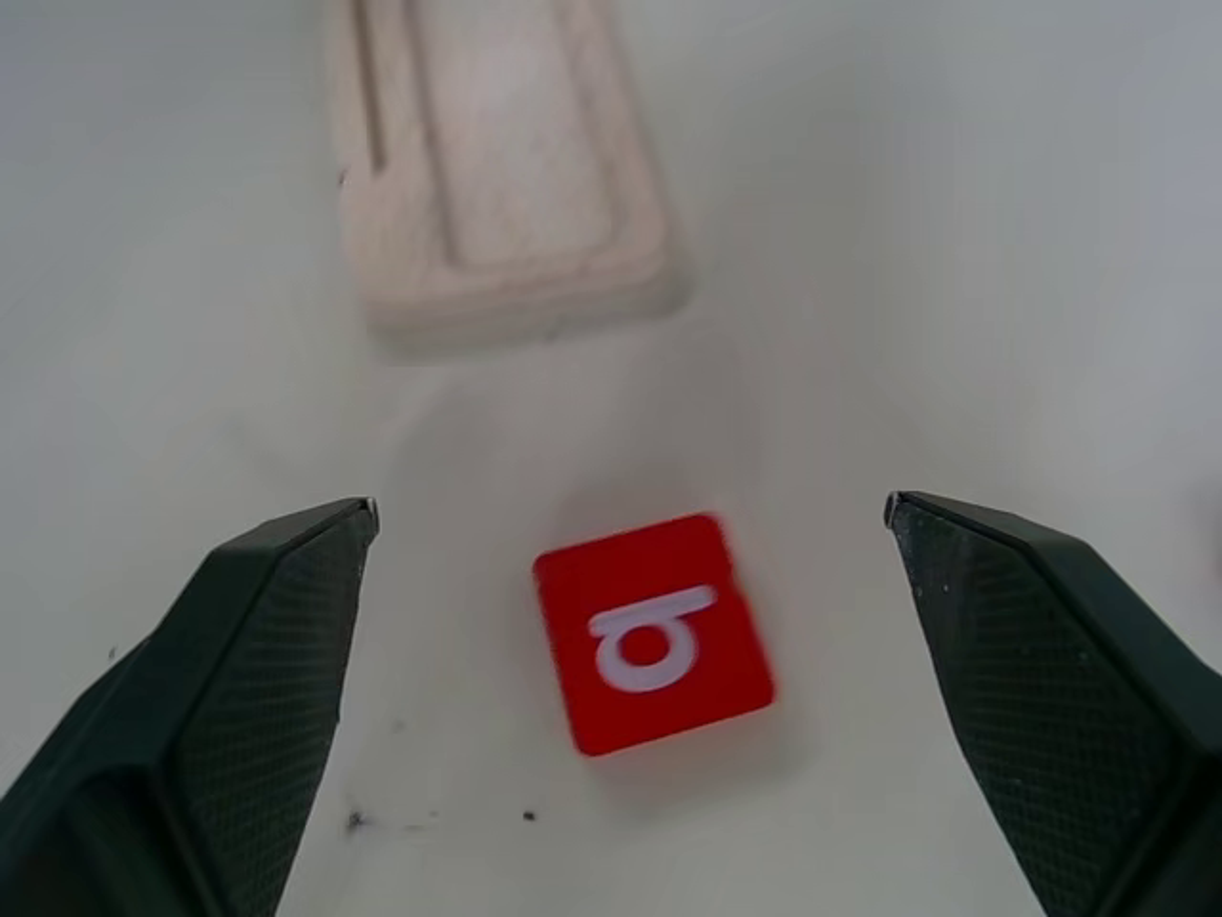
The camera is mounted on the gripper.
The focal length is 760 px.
Question: Width across the red block @ x=646, y=616, please.
Answer: ~3.2 cm

Question: Let me know the depth of the red block @ x=646, y=616.
Answer: ~12.1 cm

